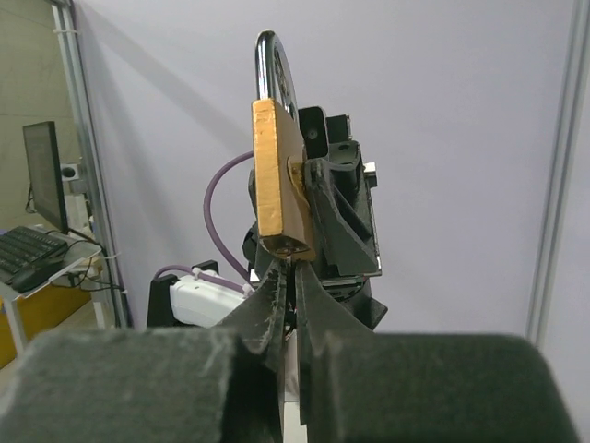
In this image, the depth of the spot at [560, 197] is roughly 77.5 centimetres.
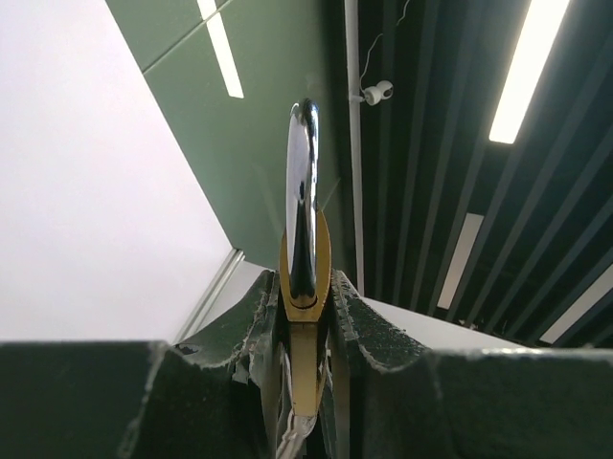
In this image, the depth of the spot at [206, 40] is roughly 88.1 centimetres.
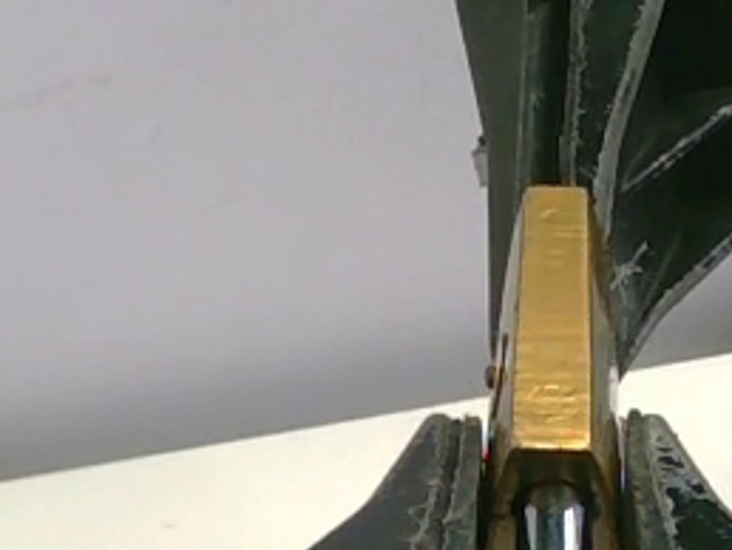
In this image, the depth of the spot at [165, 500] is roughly 84.9 centimetres.
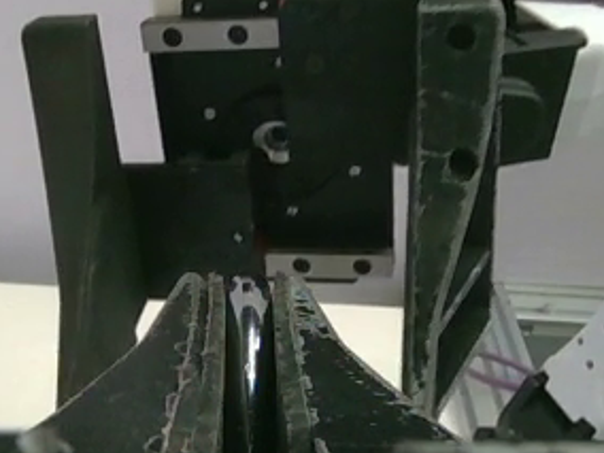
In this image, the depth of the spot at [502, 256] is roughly 91.4 centimetres.
